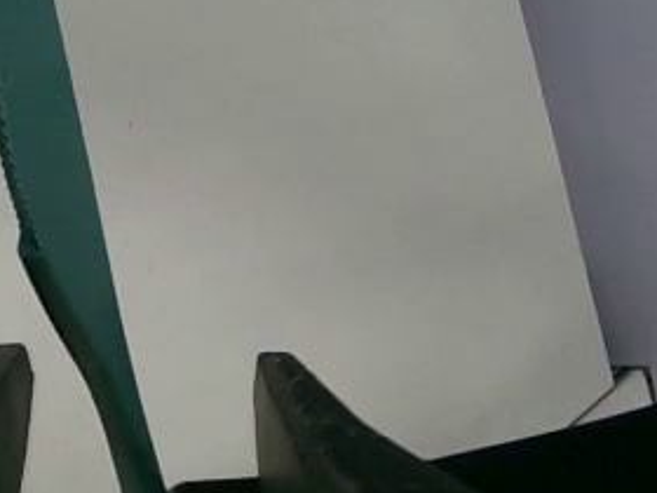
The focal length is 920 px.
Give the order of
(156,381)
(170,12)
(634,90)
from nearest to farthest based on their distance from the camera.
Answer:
(156,381) → (170,12) → (634,90)

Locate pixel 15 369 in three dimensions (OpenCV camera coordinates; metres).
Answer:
(-0.050, 0.020, 0.140)

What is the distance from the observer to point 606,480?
0.140 metres

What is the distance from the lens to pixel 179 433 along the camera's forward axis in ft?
1.413

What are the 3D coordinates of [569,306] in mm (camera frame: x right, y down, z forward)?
(175, 45, 715)

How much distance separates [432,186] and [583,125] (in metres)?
0.216

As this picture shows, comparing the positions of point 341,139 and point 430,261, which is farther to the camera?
point 430,261

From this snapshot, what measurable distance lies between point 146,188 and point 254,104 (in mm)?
90

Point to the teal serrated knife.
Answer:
[26,85]

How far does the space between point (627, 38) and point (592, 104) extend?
5.6cm

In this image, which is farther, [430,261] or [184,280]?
[430,261]

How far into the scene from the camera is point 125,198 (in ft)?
1.383

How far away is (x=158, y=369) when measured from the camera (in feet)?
1.395

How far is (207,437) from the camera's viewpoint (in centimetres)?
44.3

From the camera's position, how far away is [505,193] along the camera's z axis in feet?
2.190

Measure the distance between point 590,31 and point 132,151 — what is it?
0.441 meters

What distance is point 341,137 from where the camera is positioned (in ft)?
1.780

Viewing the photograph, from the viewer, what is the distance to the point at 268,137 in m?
0.497
